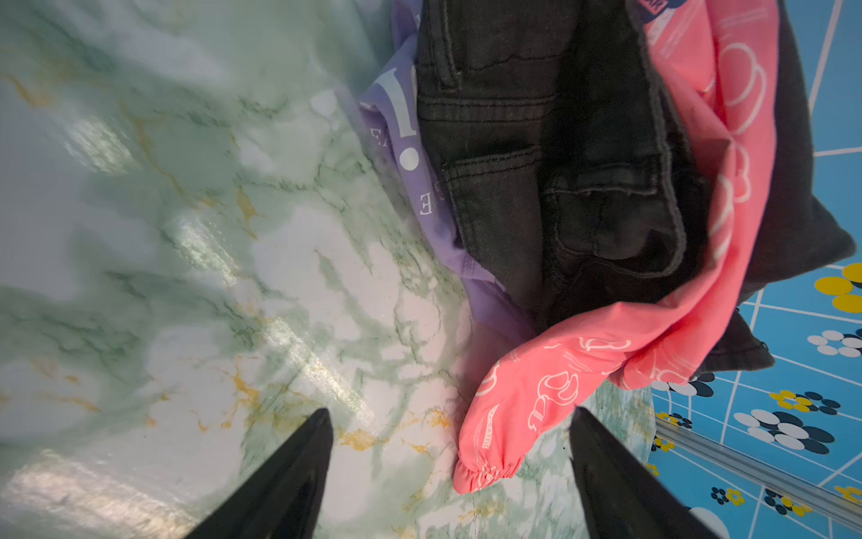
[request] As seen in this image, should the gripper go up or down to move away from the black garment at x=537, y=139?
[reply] down
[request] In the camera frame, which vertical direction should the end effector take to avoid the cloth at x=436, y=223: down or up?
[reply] down
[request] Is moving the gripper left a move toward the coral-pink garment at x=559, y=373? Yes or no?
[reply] no
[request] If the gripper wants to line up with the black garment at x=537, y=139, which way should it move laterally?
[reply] right
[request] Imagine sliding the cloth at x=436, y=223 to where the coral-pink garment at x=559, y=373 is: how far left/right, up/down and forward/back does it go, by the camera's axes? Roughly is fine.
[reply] 96 mm right, 105 mm down and 67 mm forward
